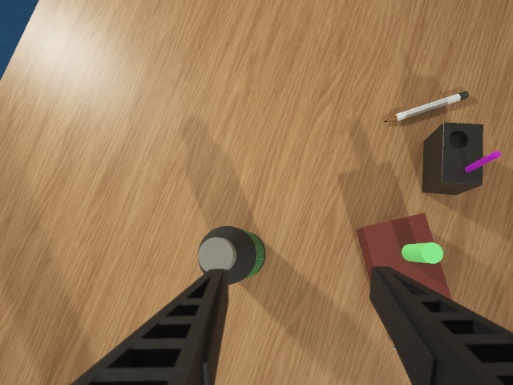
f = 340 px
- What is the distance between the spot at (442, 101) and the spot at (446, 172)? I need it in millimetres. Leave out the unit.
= 110
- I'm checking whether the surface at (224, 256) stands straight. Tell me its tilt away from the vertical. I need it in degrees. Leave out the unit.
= 90
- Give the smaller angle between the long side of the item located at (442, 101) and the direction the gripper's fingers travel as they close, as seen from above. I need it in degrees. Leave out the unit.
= 16
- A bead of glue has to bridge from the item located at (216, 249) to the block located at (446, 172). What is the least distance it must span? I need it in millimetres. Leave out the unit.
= 189
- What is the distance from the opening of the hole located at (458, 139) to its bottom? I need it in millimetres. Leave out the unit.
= 8
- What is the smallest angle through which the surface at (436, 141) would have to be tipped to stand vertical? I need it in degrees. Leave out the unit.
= 0
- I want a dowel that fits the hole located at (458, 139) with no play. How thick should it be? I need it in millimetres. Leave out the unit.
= 18
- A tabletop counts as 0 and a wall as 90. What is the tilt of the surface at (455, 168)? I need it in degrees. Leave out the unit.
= 0
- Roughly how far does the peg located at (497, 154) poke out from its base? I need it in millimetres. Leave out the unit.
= 53
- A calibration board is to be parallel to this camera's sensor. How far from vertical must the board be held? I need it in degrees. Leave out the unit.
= 77
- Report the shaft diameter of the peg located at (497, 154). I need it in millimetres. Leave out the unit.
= 5
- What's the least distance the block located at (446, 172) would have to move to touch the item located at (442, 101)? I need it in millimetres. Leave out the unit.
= 32
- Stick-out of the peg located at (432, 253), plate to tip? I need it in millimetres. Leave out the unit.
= 60
